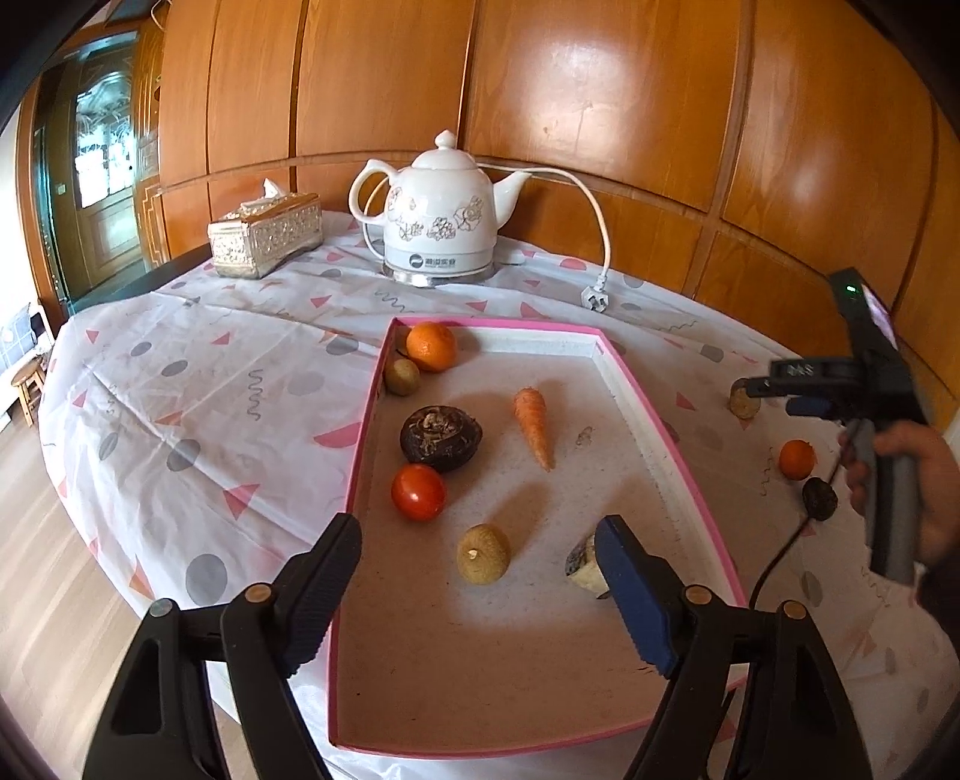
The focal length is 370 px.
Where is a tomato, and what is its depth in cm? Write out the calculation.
Location: (417, 491)
Edge pixels: (397, 471), (440, 514)
Size in the image = √((440 − 397)² + (514 − 471)²) = 61 px
True size ≈ 3.0 cm
Distance from the camera = focal length × true size / size in the image = 370 × 3.0 / 61 = 18.2 cm
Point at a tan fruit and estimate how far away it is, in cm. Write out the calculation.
Location: (483, 553)
Edge pixels: (456, 554), (510, 554)
Size in the image = 510 − 456 = 54 px
True size ≈ 2.4 cm
Distance from the camera = focal length × true size / size in the image = 370 × 2.4 / 54 = 16.4 cm
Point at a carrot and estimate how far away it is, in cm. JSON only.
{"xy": [534, 425], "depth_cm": 23.3}
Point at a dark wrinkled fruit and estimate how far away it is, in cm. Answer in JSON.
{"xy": [440, 437], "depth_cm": 20.3}
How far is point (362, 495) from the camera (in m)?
0.18
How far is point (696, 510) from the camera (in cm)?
17.9
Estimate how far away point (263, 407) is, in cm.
24.6
